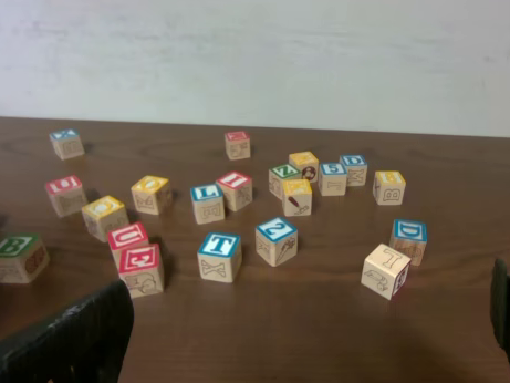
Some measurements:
A hand sweeping in sideways from the right side of the frame would come level with which one first, the yellow block seen at (295,187) or the yellow-faced wooden cube seen at (104,211)?
Answer: the yellow block
To move the yellow-faced wooden cube seen at (104,211) onto the spot of the yellow block seen at (295,187) by the shortest path, which way does it go in the image, left or right?
Answer: right
